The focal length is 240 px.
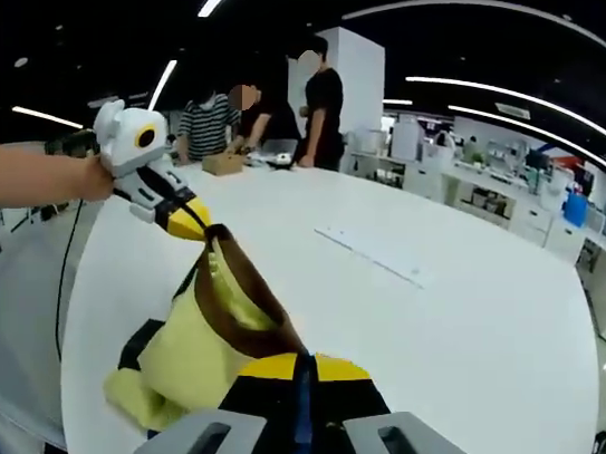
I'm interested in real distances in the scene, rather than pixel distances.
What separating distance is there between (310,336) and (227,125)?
78.09 inches

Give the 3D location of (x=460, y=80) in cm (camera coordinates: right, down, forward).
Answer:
(315.9, -301.4, 329.4)

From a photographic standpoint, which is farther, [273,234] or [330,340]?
[273,234]

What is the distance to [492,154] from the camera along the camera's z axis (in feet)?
13.027

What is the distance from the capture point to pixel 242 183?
3.235 feet

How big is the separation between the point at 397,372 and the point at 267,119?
5.688 feet

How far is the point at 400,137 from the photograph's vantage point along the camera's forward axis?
2205mm

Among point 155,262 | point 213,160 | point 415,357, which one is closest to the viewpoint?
point 415,357

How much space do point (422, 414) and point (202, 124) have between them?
208.9 centimetres

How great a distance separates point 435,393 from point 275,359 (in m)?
0.220

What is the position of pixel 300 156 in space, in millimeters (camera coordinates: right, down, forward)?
(-12, -427, 1390)

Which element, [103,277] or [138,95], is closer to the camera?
[103,277]

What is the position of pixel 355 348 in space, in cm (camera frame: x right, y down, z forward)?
(6.4, 14.6, 25.3)

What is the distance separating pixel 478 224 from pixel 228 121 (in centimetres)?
193.4

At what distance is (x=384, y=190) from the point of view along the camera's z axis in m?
0.943

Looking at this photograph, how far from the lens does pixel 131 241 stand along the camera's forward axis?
1.599 feet

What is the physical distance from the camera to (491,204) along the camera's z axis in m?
3.432

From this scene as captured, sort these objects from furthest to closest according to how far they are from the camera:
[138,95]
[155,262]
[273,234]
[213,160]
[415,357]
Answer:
[138,95]
[213,160]
[273,234]
[155,262]
[415,357]

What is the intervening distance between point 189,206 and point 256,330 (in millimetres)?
162

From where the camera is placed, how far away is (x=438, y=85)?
153.77 inches

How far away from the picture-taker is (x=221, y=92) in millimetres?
1696

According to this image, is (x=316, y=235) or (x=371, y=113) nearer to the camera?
(x=316, y=235)

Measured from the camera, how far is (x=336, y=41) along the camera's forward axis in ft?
7.728
